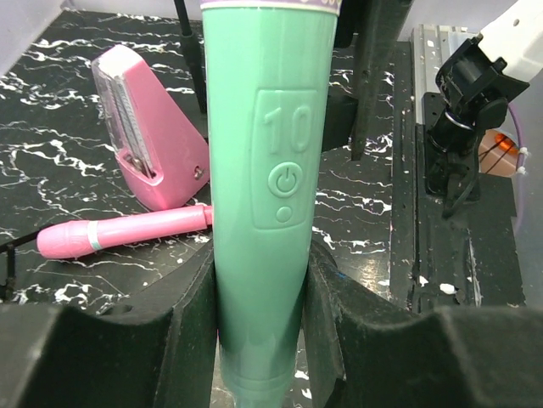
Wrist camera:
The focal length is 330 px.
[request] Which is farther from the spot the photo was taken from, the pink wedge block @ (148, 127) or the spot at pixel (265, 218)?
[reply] The pink wedge block @ (148, 127).
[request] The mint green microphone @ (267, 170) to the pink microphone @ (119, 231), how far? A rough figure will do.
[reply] 36 centimeters.
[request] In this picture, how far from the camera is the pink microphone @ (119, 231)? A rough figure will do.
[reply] 40 centimeters.
